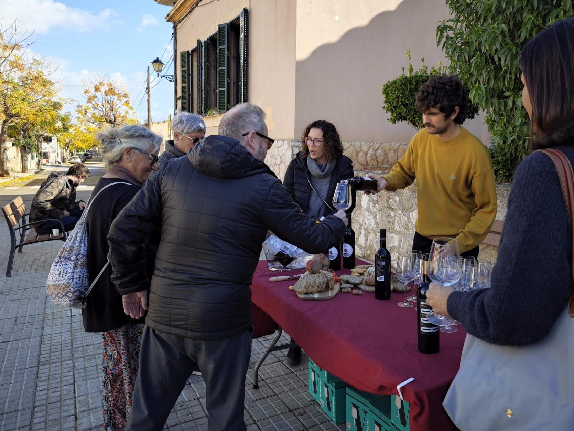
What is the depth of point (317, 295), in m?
2.215
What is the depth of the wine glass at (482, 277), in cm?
171.3
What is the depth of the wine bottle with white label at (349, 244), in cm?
286.3
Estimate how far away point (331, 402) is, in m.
2.346
